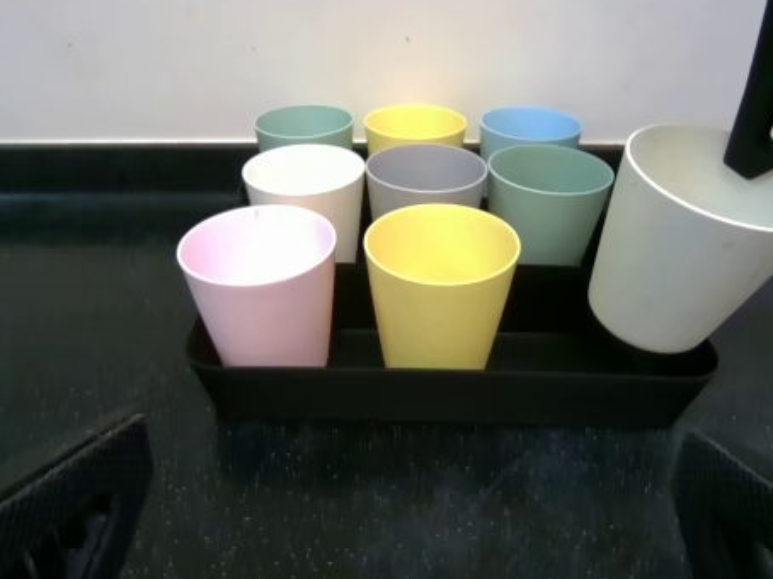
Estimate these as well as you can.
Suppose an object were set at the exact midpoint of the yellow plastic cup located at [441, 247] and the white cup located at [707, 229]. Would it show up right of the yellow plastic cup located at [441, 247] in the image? Yes
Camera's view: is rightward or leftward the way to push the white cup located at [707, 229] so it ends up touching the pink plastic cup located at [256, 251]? Leftward
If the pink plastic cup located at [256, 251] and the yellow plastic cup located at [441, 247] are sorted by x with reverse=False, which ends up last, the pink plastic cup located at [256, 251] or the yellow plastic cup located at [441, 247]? The yellow plastic cup
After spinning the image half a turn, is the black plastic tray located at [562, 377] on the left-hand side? Yes
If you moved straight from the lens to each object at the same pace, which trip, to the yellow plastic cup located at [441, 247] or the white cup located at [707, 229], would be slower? The yellow plastic cup
